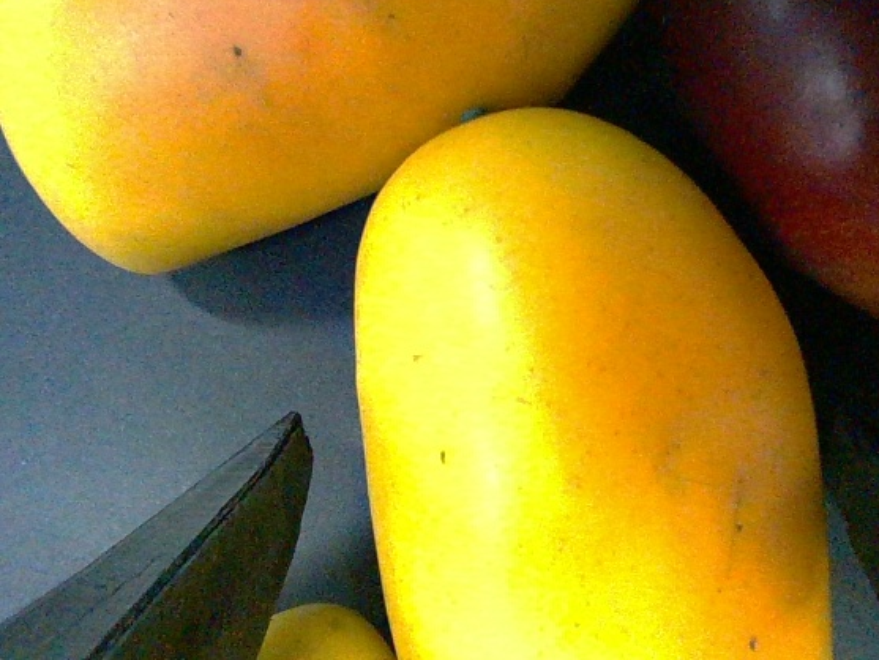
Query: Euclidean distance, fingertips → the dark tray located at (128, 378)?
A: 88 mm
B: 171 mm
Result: A
